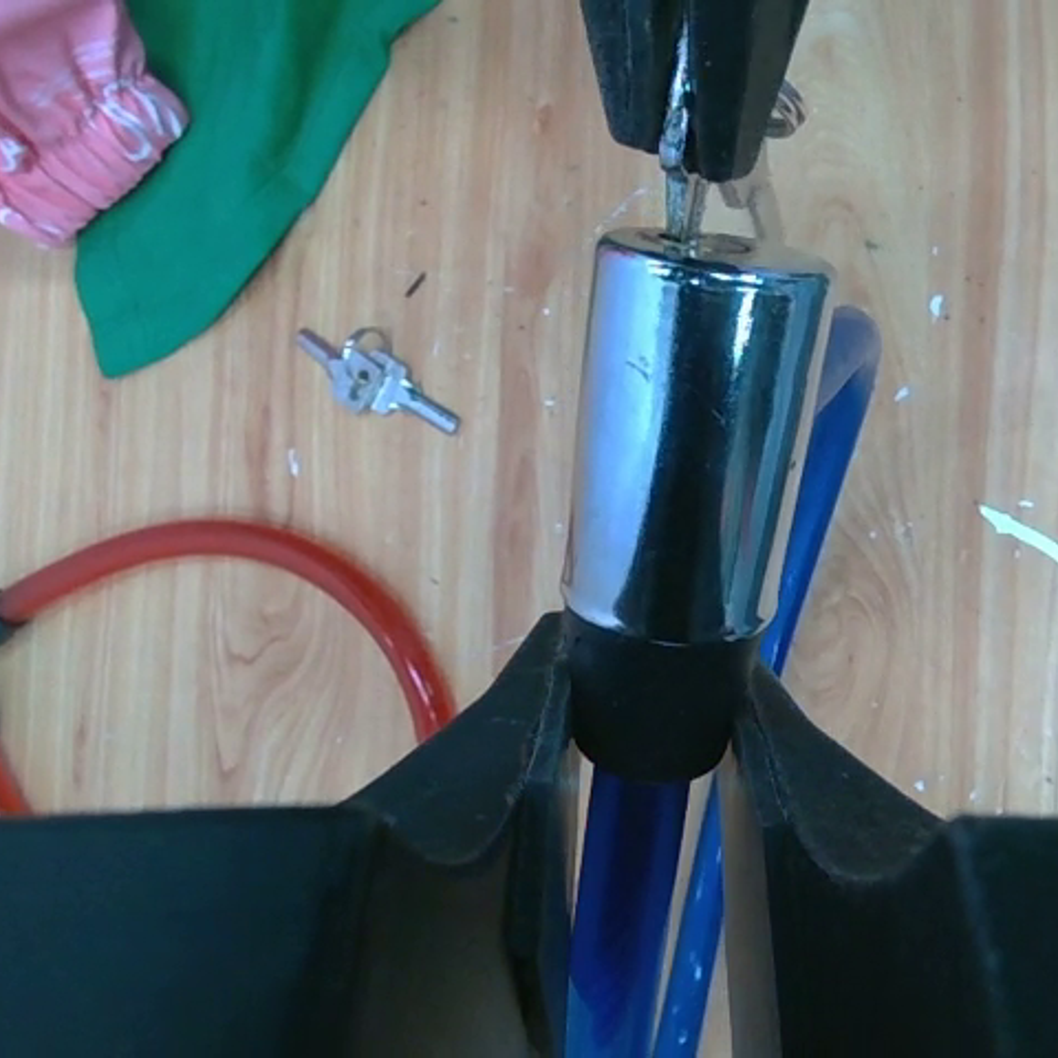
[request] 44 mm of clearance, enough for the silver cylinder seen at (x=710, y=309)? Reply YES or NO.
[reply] YES
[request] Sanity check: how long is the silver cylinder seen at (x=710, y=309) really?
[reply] It measures roughly 42 mm.
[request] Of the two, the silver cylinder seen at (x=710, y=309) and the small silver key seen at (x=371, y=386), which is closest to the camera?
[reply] The silver cylinder, it seems.
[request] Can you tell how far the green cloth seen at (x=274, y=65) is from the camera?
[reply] Roughly 323 mm.
